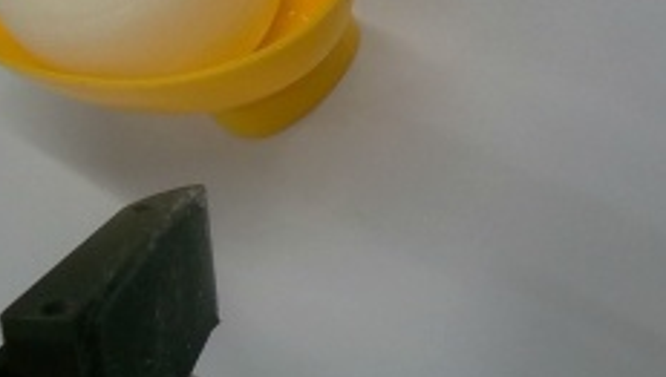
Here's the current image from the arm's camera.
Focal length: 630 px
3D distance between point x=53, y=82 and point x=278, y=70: 51 mm
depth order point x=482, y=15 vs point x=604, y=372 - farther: Point x=482, y=15
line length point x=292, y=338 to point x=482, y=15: 103 mm
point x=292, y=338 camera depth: 162 mm
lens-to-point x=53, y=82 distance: 147 mm
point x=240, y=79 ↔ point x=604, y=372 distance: 102 mm
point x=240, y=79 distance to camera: 136 mm
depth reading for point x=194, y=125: 196 mm
